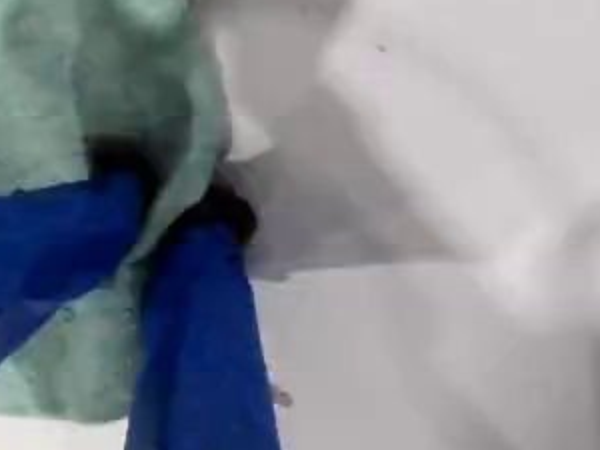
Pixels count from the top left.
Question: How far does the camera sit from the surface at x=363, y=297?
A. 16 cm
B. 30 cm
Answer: A

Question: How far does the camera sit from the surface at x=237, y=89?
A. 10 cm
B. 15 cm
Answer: B

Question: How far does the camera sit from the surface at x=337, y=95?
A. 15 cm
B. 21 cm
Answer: A

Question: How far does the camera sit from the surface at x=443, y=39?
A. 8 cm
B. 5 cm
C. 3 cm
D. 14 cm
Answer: D

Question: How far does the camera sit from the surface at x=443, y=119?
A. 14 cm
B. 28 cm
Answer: A

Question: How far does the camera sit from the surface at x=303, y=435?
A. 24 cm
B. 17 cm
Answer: B

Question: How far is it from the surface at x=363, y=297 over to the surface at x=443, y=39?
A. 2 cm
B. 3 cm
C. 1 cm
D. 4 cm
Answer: D

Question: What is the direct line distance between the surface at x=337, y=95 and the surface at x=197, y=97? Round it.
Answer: 2 cm

